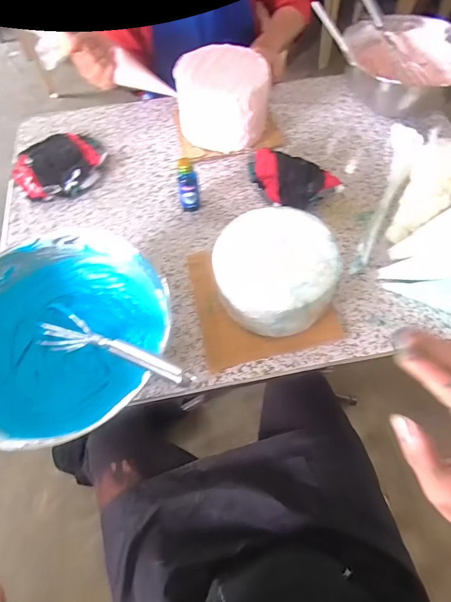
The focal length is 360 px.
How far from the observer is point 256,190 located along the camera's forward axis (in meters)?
0.585

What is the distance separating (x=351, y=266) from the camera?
513 millimetres

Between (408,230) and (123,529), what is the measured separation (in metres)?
0.601

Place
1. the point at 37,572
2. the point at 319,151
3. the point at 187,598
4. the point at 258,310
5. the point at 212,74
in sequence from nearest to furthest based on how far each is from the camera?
the point at 258,310, the point at 187,598, the point at 212,74, the point at 319,151, the point at 37,572

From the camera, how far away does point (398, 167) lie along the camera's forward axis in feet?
1.898

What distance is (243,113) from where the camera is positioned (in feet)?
1.865

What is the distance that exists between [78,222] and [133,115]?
265 millimetres

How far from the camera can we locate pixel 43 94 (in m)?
1.794

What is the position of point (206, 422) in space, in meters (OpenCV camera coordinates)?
(-0.057, 0.354, 1.050)

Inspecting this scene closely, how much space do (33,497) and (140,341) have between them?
81.4 centimetres

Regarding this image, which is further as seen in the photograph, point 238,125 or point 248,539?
point 238,125

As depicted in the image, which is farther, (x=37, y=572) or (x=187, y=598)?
(x=37, y=572)

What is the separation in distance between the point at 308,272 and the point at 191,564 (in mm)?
422

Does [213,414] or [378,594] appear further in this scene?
[213,414]

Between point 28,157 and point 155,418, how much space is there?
2.186 feet

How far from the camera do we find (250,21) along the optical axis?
2.481 ft

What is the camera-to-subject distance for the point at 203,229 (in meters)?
0.546

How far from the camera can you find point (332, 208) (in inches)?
22.44

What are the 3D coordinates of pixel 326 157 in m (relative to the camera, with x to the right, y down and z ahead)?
(0.176, -0.252, 0.629)

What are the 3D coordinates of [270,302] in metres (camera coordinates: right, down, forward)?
(0.051, 0.002, 0.404)

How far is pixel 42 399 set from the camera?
0.413 metres

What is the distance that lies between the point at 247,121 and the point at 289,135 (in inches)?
4.11

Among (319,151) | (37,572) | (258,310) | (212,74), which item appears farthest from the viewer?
(37,572)
